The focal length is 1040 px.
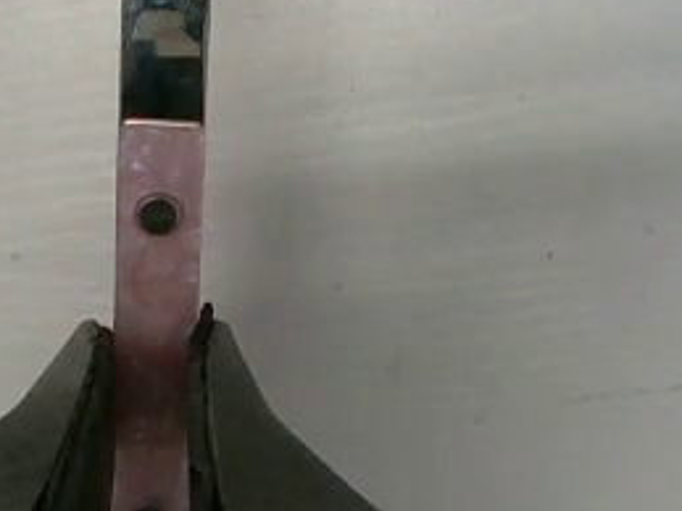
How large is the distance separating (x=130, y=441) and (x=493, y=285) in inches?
3.65

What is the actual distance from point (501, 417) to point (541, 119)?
60 millimetres

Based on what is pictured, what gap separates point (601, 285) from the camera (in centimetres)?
20.8

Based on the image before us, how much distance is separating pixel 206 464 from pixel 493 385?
124 millimetres

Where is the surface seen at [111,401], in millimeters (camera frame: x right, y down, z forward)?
(-28, 18, 122)

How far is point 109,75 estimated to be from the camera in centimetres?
19.4

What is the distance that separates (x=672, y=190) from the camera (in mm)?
205

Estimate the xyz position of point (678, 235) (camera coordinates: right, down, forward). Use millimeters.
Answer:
(63, -4, 206)

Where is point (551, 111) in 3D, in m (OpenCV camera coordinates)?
(0.039, -0.027, 0.200)

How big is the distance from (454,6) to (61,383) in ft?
0.373

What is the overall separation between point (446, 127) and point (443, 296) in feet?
0.108

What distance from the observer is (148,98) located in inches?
5.20

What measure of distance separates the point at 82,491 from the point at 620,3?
149mm

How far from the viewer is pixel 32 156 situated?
197mm

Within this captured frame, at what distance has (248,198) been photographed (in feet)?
0.660

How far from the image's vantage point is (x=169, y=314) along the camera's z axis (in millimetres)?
135

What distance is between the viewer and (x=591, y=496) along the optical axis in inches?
8.57

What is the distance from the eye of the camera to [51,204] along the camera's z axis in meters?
0.200
